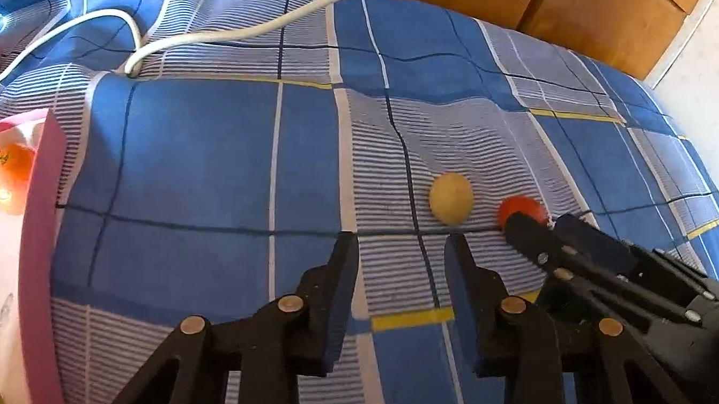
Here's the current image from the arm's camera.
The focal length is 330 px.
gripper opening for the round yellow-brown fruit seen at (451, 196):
2.5 cm
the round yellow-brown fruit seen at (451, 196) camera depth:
17.5 cm
